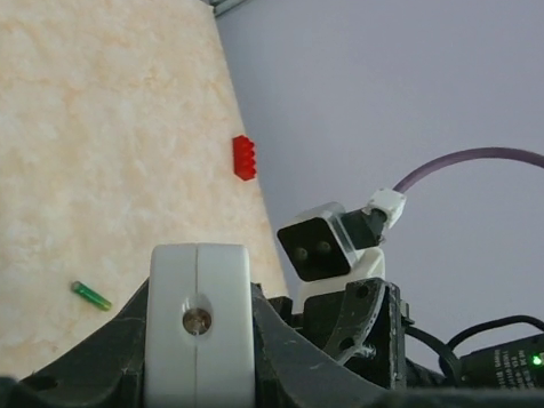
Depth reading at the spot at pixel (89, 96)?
Roughly 0.52 metres
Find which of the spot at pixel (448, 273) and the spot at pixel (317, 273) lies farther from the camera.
The spot at pixel (448, 273)
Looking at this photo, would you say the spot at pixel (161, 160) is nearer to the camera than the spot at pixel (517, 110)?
Yes
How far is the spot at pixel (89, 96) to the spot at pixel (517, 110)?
Roughly 0.57 metres
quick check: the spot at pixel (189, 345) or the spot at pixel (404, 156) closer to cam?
The spot at pixel (189, 345)
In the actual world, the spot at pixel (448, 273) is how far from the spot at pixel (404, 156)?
Roughly 0.19 metres
